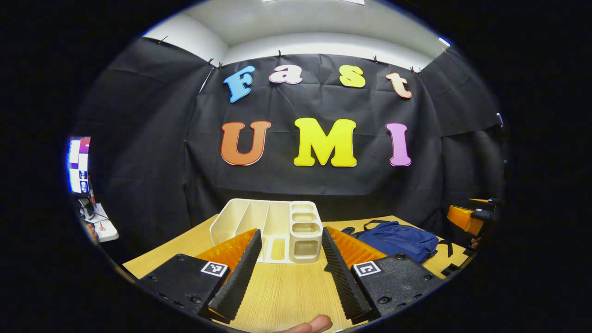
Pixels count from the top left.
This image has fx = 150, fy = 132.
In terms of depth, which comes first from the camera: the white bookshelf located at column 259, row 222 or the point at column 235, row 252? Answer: The point at column 235, row 252 is closest.
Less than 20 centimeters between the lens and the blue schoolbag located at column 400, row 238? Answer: No
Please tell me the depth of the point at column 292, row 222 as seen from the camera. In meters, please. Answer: Somewhere near 0.436 meters.
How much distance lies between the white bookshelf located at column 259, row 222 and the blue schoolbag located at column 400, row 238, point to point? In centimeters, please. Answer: Roughly 55.2 centimeters.
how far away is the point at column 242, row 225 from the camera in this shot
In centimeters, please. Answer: Depth: 43.8 centimeters.
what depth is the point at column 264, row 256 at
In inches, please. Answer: It's 15.9 inches away.
